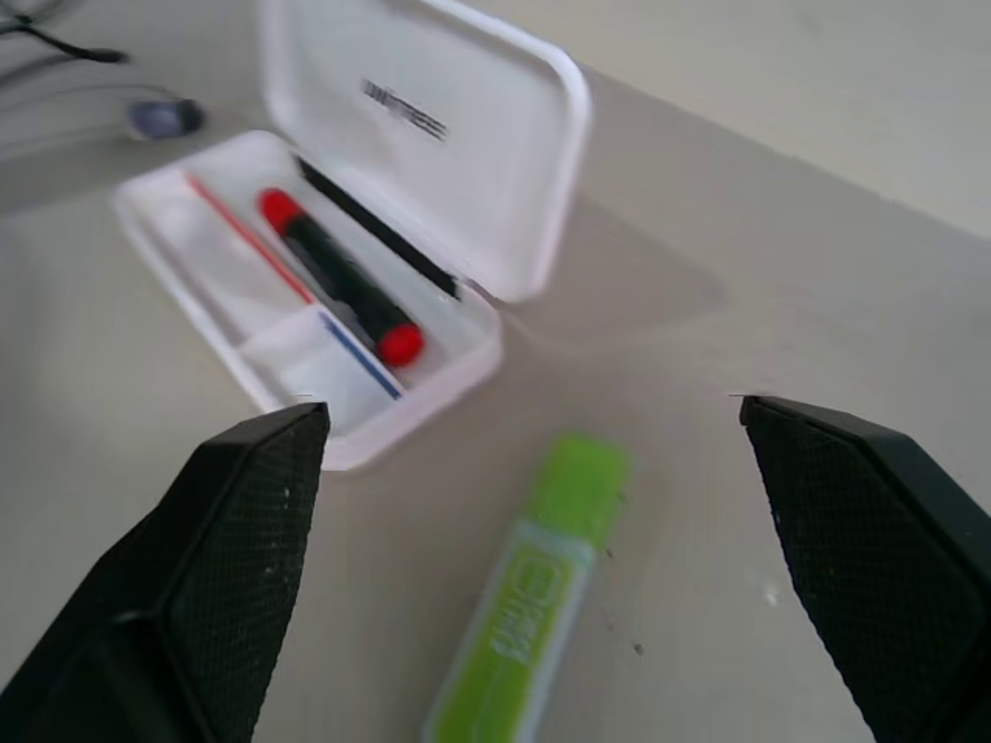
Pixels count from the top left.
Comparing the green highlighter and the red marker, the smaller distance from the camera belongs to the green highlighter.
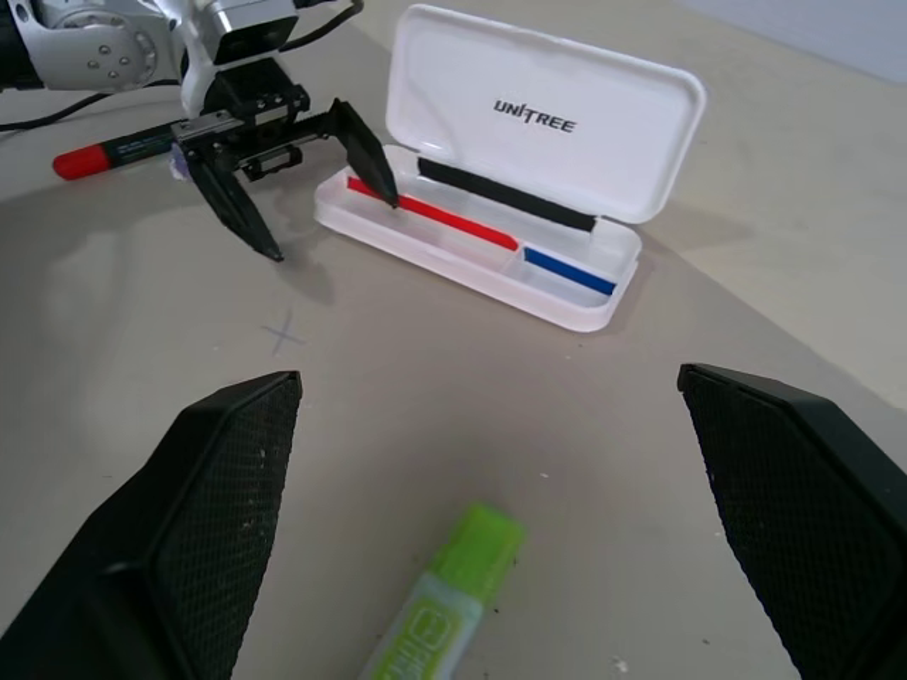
Comparing the green highlighter and the white lid, the smaller distance from the camera belongs to the green highlighter.
